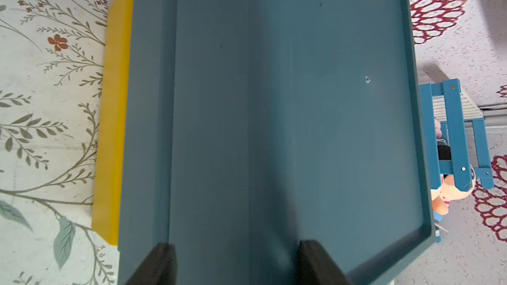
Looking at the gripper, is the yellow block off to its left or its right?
left

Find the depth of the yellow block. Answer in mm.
approximately 189 millimeters

